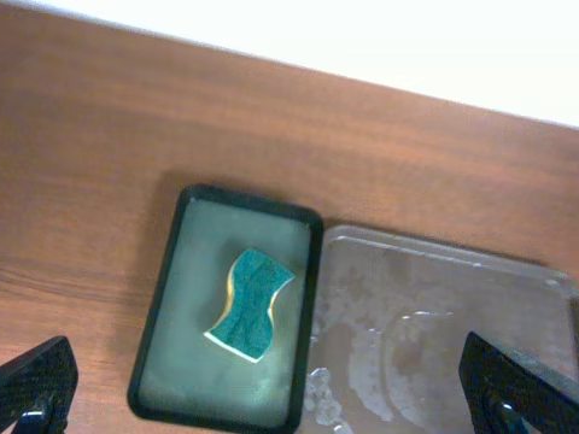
How far away from the viewer does the surface at 392,83 sit in cm?
67.7 cm from the camera.

Could you estimate how far the surface at 64,257 is from the camera in cm?
That's 45.3 cm.

Compute the depth of the surface at 151,355 in camera coordinates. In cm, please.
43.6 cm or so.

Is the surface at 562,229 more remote from the camera than the surface at 111,239? Reply YES or NO.
YES

What's the camera depth reading for the surface at 27,273 in cm?
It's roughly 43.7 cm from the lens.

Tell me the distance from the viewpoint to the surface at 573,242. In cm, please.
Looks like 64.8 cm.

